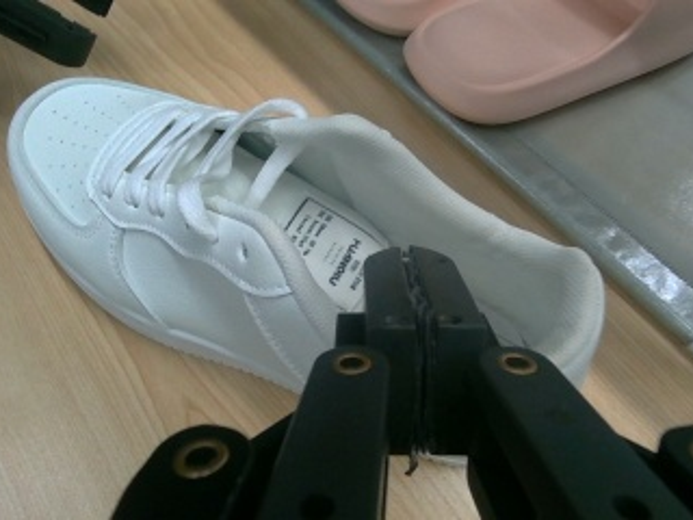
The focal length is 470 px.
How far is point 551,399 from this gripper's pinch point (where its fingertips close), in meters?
0.054

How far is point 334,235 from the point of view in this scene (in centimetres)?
18.2

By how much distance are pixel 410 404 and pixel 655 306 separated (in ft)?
0.666

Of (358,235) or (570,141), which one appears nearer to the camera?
(358,235)

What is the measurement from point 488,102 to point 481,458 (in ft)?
0.747

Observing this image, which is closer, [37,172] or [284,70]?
[37,172]

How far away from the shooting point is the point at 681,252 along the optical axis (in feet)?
0.788

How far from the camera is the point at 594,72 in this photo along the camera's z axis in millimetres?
264

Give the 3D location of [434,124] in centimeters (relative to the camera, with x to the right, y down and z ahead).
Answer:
(5.4, -8.2, 28.4)

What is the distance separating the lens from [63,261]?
212 mm

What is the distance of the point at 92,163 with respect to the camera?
200 mm

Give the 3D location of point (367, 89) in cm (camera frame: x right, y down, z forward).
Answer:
(1.3, -10.7, 29.7)

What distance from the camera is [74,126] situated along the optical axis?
214 mm

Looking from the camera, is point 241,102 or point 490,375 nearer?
point 490,375

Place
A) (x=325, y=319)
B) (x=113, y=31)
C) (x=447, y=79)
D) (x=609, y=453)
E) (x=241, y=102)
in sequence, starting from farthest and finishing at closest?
1. (x=113, y=31)
2. (x=241, y=102)
3. (x=447, y=79)
4. (x=325, y=319)
5. (x=609, y=453)

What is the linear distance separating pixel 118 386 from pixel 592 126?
29.5 cm

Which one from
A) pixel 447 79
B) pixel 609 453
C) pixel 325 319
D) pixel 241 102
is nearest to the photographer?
pixel 609 453

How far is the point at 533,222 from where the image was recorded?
25.3cm

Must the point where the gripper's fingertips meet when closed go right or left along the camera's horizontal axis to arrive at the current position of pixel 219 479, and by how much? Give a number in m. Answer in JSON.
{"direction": "left", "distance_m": 0.028}

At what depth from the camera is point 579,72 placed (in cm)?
26.0

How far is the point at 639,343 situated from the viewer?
0.223m

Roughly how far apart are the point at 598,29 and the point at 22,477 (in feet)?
1.241

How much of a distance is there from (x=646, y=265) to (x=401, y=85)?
0.567ft

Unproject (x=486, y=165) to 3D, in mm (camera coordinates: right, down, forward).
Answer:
(81, -54, 269)

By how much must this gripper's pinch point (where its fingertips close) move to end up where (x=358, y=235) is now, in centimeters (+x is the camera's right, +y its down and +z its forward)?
(-0.8, -1.6, 7.1)

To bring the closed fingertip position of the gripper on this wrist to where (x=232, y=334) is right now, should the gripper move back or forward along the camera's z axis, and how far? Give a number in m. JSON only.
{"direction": "forward", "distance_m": 0.073}

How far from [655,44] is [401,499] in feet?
0.942
